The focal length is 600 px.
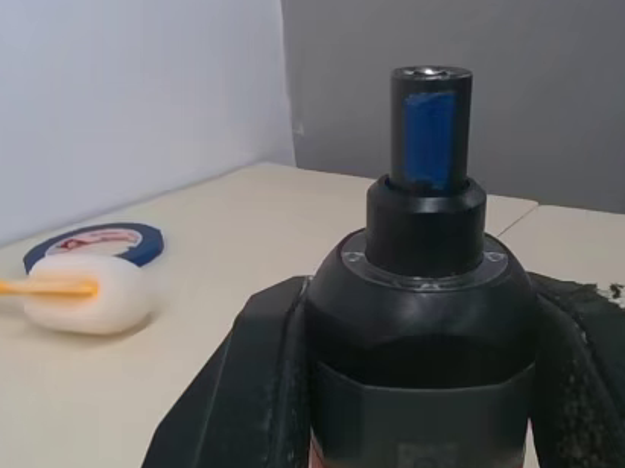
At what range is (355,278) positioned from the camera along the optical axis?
0.261ft

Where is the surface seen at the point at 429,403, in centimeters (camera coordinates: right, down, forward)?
(1.5, 2.1, 7.4)

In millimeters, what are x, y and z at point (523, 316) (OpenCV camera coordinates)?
(28, 11, 77)

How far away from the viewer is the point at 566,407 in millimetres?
72

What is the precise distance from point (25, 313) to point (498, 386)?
16.63 inches

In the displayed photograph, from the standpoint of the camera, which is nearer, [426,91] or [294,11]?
[426,91]

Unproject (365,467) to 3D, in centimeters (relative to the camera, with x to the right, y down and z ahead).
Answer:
(0.7, 3.2, 8.0)

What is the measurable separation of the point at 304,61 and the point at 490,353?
791mm

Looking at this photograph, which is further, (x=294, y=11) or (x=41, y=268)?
(x=294, y=11)

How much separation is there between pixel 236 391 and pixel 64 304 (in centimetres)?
34.9

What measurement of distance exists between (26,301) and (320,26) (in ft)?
1.785

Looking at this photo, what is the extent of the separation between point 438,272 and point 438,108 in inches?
0.82

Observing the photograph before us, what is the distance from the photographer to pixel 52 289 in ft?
1.274

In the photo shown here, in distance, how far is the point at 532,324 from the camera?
0.078 m

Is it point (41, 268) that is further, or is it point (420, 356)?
point (41, 268)

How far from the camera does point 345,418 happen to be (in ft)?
0.263

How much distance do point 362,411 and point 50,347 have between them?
0.352 meters

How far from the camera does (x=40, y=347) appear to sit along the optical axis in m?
0.385

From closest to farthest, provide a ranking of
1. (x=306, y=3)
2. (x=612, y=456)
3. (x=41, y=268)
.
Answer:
(x=612, y=456), (x=41, y=268), (x=306, y=3)

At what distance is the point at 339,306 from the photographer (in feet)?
0.260

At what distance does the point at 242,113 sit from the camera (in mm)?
806

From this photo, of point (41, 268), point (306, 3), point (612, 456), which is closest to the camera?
point (612, 456)

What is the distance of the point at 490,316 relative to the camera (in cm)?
7.4
